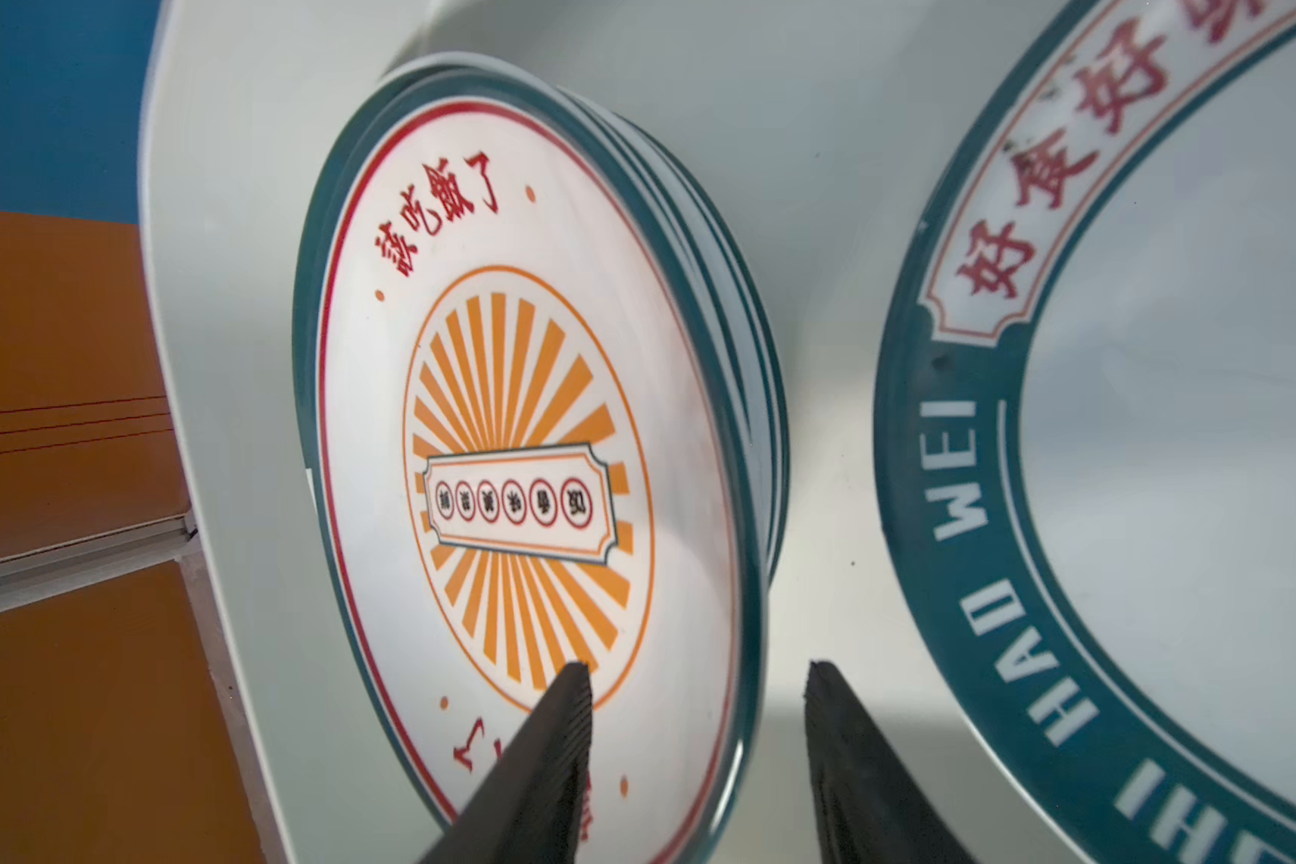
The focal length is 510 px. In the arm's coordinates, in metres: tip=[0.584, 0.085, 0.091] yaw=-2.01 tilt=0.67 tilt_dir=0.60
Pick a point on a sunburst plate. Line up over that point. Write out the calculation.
Sunburst plate: at (521, 462)
Where the gripper would land: (822, 550)
Gap right in the picture ≈ -0.069 m
Gap up in the picture ≈ 0.027 m
Picture right, in the arm's axes = (cos(yaw), sin(yaw)) = (cos(-2.01), sin(-2.01)) = (-0.425, -0.905)
Picture up, in the arm's axes = (-sin(yaw), cos(yaw)) = (0.905, -0.425)
Move = gap right * picture right + gap up * picture up = -0.069 * (-0.425, -0.905) + 0.027 * (0.905, -0.425) = (0.054, 0.051) m
Goal = tip + move = (0.584, 0.085) + (0.054, 0.051) = (0.638, 0.136) m
Distance to move = sqrt(0.054^2 + 0.051^2) = 0.074 m
Lined up to begin with (within 0.02 m)? 0.074 >= 0.02, so no
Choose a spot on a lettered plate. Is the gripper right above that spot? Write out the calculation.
Lettered plate: at (1246, 429)
Where the gripper would land: (822, 550)
Gap right in the picture ≈ 0.080 m
Gap up in the picture ≈ 0.045 m
Picture right, in the arm's axes = (cos(yaw), sin(yaw)) = (cos(-2.01), sin(-2.01)) = (-0.425, -0.905)
Picture up, in the arm's axes = (-sin(yaw), cos(yaw)) = (0.905, -0.425)
Move = gap right * picture right + gap up * picture up = 0.080 * (-0.425, -0.905) + 0.045 * (0.905, -0.425) = (0.007, -0.092) m
Goal = tip + move = (0.584, 0.085) + (0.007, -0.092) = (0.591, -0.007) m
Distance to move = sqrt(0.007^2 + (-0.092)^2) = 0.092 m
Lined up (within 0.02 m)? 0.092 >= 0.02, so no
